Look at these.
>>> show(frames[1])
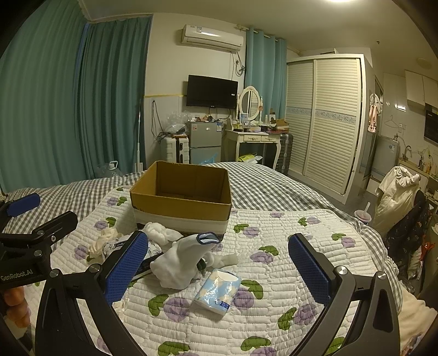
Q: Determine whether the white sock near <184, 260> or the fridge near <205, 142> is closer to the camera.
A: the white sock
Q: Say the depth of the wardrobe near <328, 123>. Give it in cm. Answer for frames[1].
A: ~185 cm
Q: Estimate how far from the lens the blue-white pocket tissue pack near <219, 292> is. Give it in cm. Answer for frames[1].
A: ~22 cm
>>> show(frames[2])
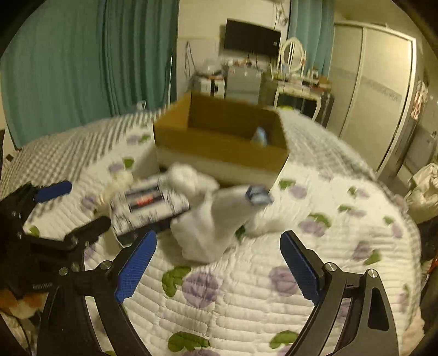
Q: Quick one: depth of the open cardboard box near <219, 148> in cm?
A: ~24 cm
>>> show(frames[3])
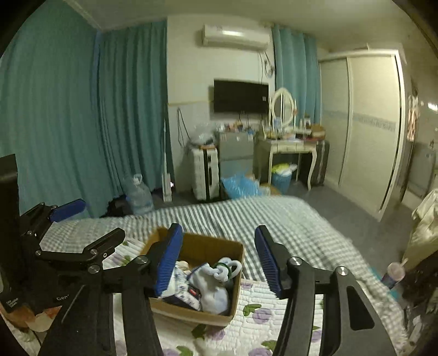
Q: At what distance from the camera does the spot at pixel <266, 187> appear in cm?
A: ~167 cm
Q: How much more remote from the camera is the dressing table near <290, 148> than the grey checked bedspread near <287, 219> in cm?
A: ~131 cm
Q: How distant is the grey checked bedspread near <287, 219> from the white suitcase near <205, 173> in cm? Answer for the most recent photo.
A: ~132 cm
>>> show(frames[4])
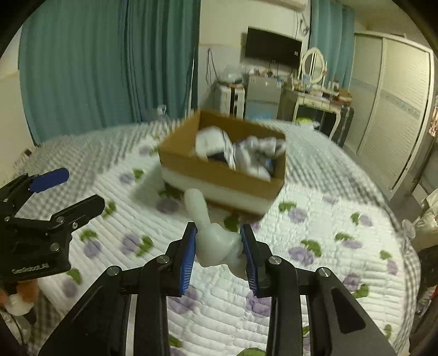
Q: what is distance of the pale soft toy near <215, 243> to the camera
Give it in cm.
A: ~11 cm
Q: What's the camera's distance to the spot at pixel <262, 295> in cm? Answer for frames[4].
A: ~6 cm
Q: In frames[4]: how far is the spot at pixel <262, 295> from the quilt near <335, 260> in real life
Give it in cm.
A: ~25 cm
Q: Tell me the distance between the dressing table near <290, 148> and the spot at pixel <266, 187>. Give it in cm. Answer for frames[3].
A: ~64 cm
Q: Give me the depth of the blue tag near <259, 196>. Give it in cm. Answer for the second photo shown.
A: ~17 cm
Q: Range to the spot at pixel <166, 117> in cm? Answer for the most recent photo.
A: ~156 cm
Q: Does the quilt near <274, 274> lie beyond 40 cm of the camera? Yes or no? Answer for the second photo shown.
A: no
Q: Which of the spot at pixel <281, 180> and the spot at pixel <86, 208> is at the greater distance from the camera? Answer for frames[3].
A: the spot at pixel <281, 180>
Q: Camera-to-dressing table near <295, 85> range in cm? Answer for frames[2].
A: ~165 cm
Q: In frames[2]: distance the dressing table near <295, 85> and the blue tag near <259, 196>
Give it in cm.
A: ~211 cm
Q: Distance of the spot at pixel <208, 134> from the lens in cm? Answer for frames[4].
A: ~30 cm
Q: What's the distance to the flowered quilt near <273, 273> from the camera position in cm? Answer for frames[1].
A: ~27 cm
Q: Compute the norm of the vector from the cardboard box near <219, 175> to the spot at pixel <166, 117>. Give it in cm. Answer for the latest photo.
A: ~153 cm
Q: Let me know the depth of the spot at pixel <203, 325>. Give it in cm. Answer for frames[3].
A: ~28 cm
